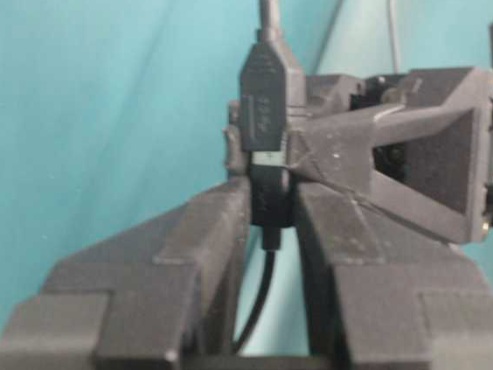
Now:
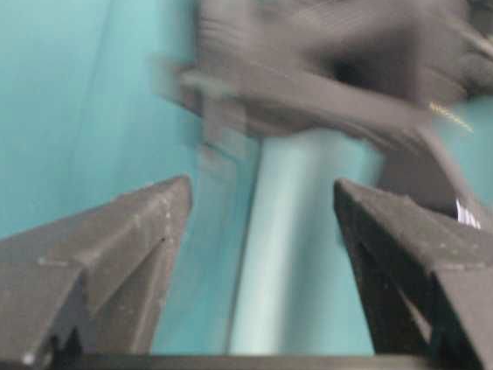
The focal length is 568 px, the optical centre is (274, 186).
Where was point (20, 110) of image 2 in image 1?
[71, 139]
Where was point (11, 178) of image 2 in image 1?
[44, 205]
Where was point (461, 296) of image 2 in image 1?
on the gripper
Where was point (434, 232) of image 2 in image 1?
on the gripper
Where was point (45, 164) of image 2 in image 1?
[80, 197]
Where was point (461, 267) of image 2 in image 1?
on the gripper
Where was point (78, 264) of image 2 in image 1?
on the gripper
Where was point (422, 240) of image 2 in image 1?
on the gripper
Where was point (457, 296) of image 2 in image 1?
on the gripper
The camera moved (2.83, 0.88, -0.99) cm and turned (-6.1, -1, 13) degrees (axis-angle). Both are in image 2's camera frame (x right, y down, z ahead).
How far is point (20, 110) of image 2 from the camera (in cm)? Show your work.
In image 1: (71, 139)
Lens distortion: small
With the camera's turn undone = (71, 139) rotated by (6.1, 1, -13) degrees = (68, 125)
Shift in x = 68 − 20 = 48 px
Pixels from centre = 68 − 274 = -206 px
Depth = (focal length × move right − pixels from centre × move ahead) / shift = (568 × 2.83 − (-206) × (-0.99)) / 48 = (1607.44 − 203.94) / 48 = 1403.5 / 48 = 29.2 cm
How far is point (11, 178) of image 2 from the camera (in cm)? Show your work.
In image 1: (44, 205)
Lens distortion: small
With the camera's turn undone = (44, 205) rotated by (6.1, 1, -13) degrees = (59, 195)
Shift in x = 59 − 11 = 48 px
Pixels from centre = 59 − 274 = -215 px
Depth = (focal length × move right − pixels from centre × move ahead) / shift = (568 × 2.83 − (-215) × (-0.99)) / 48 = (1607.44 − 212.85) / 48 = 1394.59 / 48 = 29.1 cm
